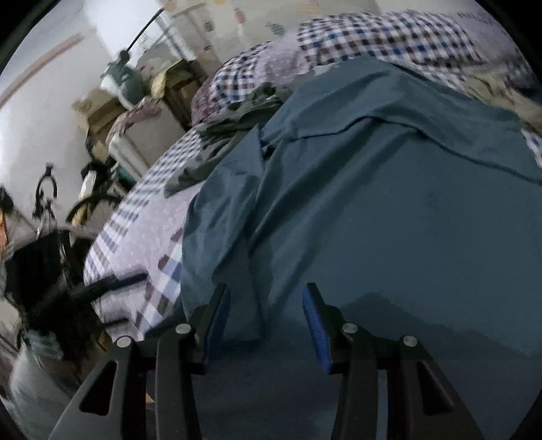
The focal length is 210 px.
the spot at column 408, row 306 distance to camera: 11.9 cm
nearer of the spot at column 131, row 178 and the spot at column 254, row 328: The spot at column 254, row 328
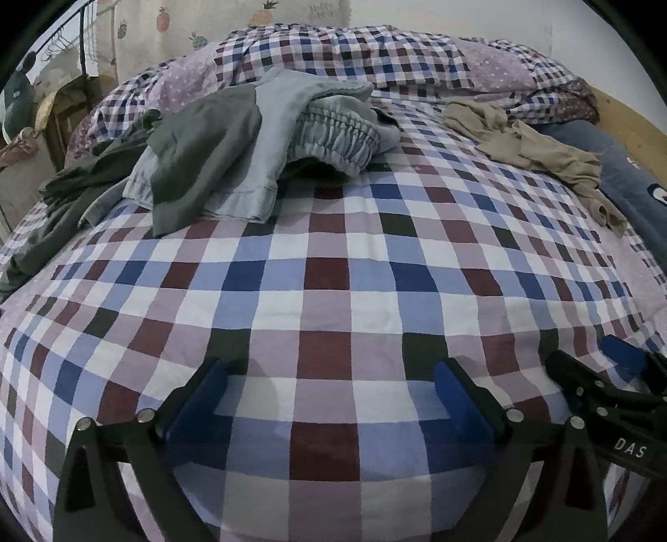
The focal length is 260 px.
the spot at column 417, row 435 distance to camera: 9.0 cm
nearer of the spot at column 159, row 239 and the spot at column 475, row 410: The spot at column 475, row 410
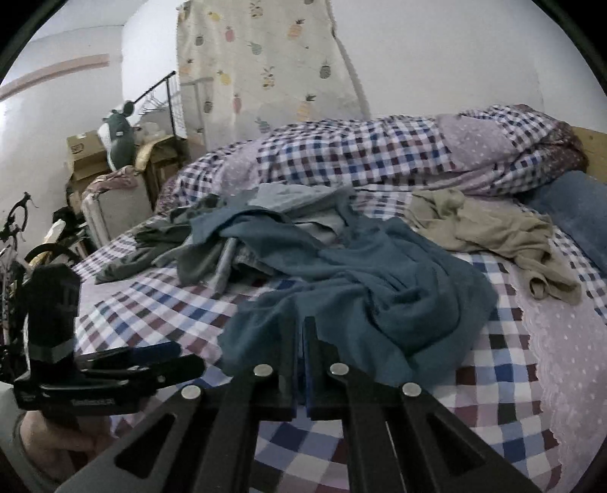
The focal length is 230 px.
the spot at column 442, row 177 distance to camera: 57.6 cm
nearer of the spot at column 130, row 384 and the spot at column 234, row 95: The spot at column 130, row 384
